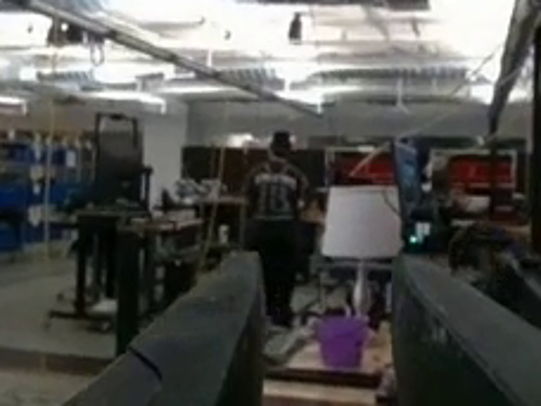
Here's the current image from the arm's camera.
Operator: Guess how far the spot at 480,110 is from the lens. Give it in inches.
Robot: approximately 224.9 inches
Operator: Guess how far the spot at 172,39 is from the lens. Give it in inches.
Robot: approximately 241.1 inches
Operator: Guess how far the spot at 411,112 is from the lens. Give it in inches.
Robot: approximately 230.5 inches
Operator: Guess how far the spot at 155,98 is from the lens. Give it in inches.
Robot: approximately 245.9 inches
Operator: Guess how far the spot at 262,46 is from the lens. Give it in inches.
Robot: approximately 235.7 inches
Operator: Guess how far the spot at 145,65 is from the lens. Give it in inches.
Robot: approximately 243.0 inches
